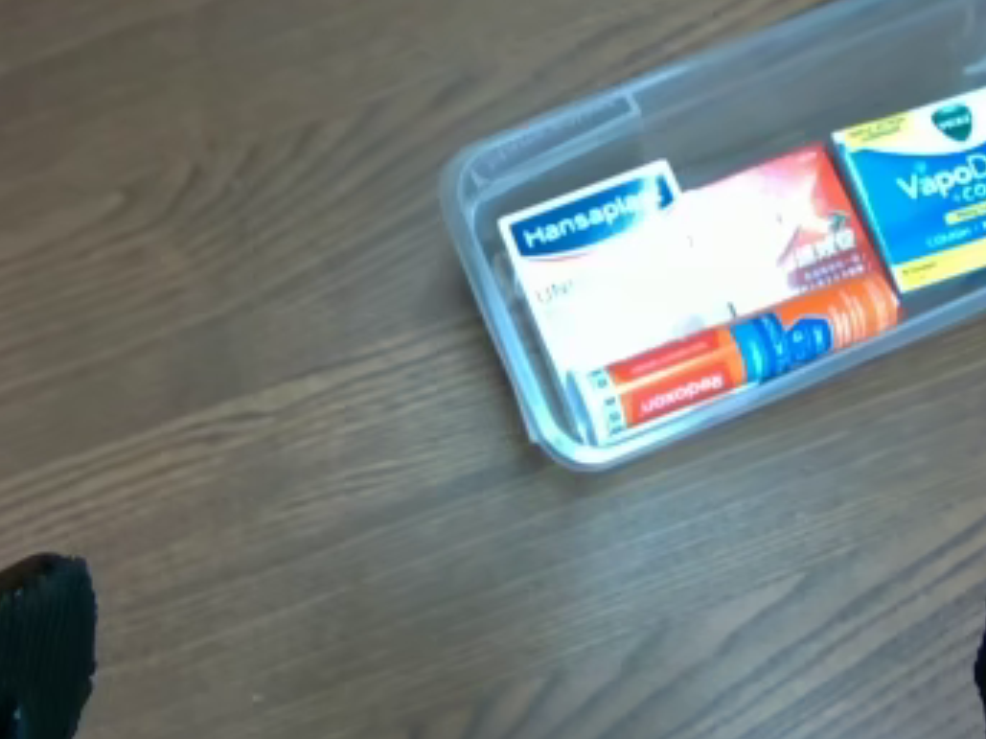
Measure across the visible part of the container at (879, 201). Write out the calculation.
Real size ≈ 14.6 cm
Endpoints: (805, 11), (932, 335)
Apparent size = √((932 − 805)² + (335 − 11)²) = 348 px
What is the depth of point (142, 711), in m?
0.40
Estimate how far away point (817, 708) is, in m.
0.40
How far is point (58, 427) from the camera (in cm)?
43.1
